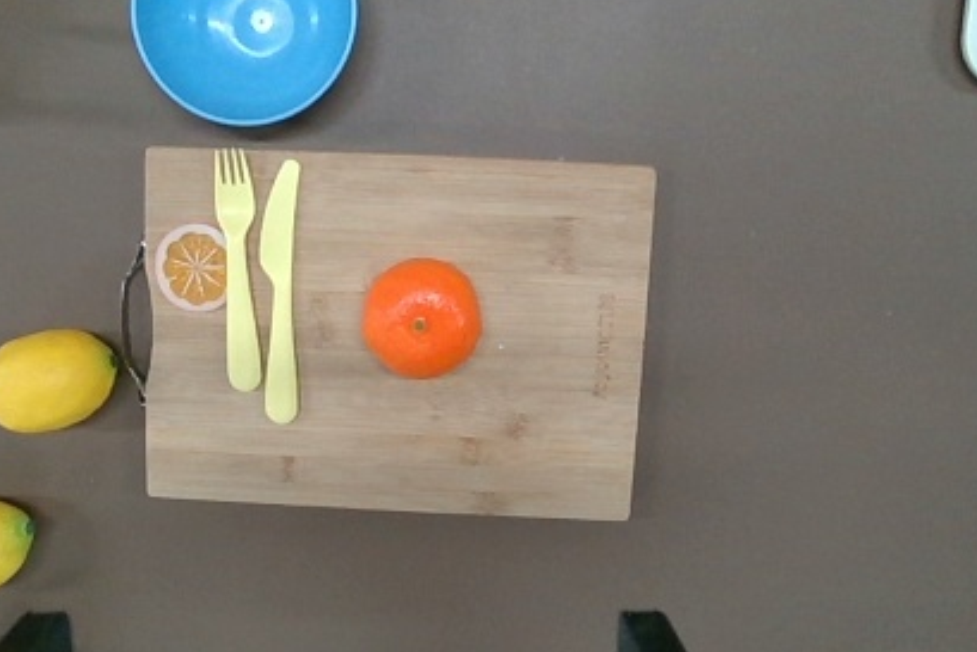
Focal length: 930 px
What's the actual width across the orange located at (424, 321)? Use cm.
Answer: 7.1 cm.
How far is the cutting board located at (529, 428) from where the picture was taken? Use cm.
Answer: 61.7 cm.
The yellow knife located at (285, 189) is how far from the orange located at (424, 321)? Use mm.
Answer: 130 mm.
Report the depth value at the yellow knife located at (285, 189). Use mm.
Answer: 597 mm.
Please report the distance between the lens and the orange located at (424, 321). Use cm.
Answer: 55.0 cm.
